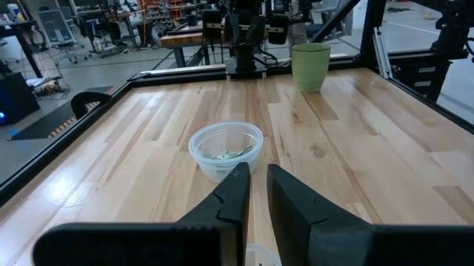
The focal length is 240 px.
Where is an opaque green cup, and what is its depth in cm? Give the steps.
Pixel: (309, 54)
Edges: (311, 43), (311, 91)
Size in pixels = 91 - 43 = 48 px
True size: about 11.6 cm
Distance = focal length * true size / size in pixels = 240 * 11.6 / 48 = 58.0 cm
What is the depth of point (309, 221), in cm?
6.0
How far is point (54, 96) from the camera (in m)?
3.230
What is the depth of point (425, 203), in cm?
28.1
